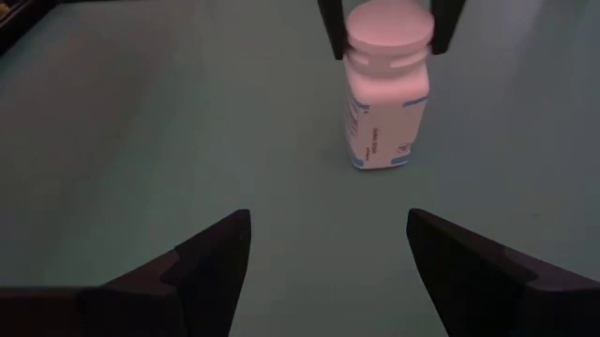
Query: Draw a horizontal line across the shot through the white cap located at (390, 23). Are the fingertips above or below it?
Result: The fingertips appear below the white cap located at (390, 23) in the shot.
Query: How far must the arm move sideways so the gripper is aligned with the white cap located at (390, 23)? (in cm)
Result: 2.9 centimetres right to line up with the white cap located at (390, 23).
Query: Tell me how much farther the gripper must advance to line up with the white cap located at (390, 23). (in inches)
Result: Still 2.2 inches.
